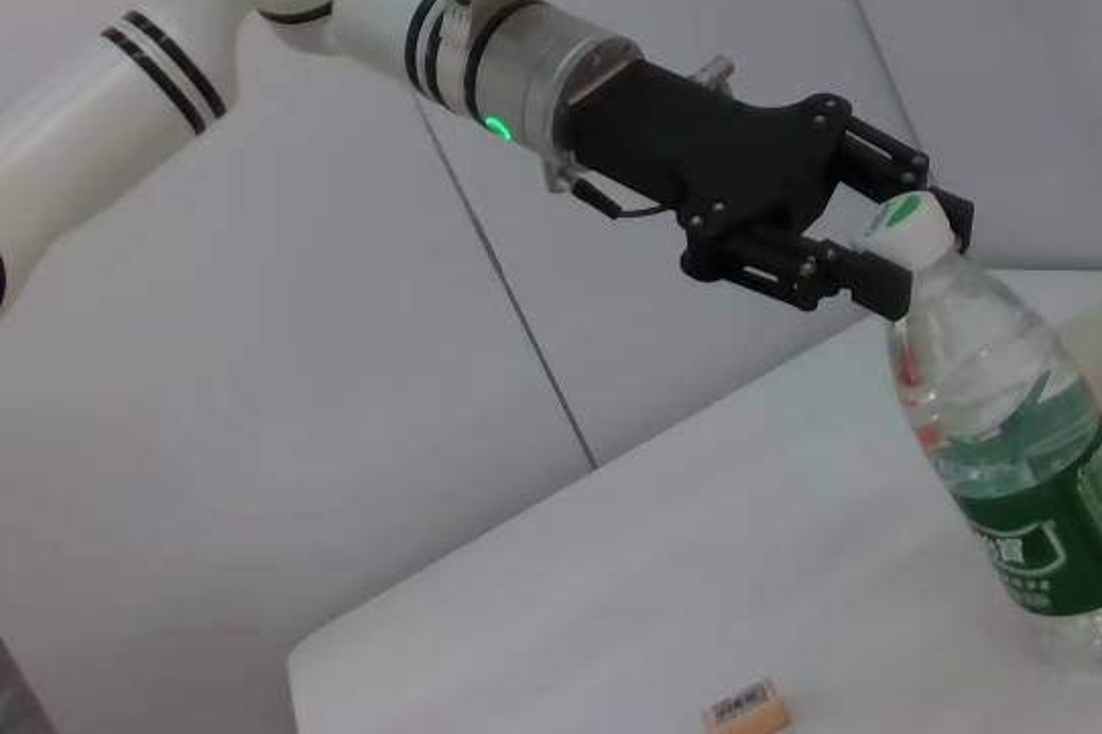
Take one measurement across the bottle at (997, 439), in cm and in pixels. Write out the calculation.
Physical span ≈ 6.0 cm
Edges: (938, 475), (1086, 386)
Apparent span = √((1086 − 938)² + (475 − 386)²) = 173 px
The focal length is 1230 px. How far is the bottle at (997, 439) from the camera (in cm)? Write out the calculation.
Distance = focal length × physical span ÷ apparent span = 1230 × 6.0 ÷ 173 = 42.7 cm
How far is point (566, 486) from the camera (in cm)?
94.2
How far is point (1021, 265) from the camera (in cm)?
96.8
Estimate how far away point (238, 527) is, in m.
0.86
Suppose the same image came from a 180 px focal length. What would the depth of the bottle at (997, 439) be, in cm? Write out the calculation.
Distance = focal length × physical span ÷ apparent span = 180 × 6.0 ÷ 173 = 6.2 cm
